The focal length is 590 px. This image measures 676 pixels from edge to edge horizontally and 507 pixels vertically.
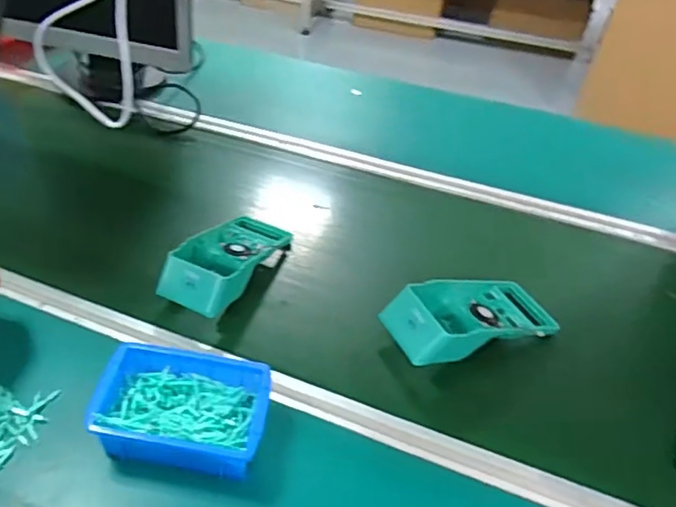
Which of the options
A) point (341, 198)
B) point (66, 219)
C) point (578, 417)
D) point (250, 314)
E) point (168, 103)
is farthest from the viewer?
point (168, 103)

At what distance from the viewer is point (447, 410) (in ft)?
1.962

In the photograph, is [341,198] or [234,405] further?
[341,198]

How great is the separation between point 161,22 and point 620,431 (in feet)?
2.546

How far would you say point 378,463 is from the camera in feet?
1.756

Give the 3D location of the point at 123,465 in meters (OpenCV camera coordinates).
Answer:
(-0.186, 0.184, 0.484)

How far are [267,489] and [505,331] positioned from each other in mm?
296

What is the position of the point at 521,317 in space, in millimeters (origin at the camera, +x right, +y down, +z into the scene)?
(197, 72, 679)

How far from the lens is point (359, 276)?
73.7 cm

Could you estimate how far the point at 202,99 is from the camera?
1.118 meters

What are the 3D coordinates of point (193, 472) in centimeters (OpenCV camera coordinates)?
(-12.3, 18.7, 48.3)

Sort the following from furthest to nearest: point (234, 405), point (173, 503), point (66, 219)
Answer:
point (66, 219) > point (234, 405) > point (173, 503)

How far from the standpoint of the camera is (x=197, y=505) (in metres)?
0.471

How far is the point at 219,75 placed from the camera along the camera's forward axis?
3.721 ft

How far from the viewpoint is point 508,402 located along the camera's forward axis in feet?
2.015

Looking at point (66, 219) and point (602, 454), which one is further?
point (66, 219)

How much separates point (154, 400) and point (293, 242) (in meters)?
0.313

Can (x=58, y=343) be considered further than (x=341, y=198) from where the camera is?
No

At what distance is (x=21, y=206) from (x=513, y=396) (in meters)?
0.664

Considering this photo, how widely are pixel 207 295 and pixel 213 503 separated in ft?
0.719

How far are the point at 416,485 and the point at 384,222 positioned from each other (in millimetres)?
375

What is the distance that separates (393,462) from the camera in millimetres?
538

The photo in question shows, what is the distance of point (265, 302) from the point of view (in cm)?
68.5
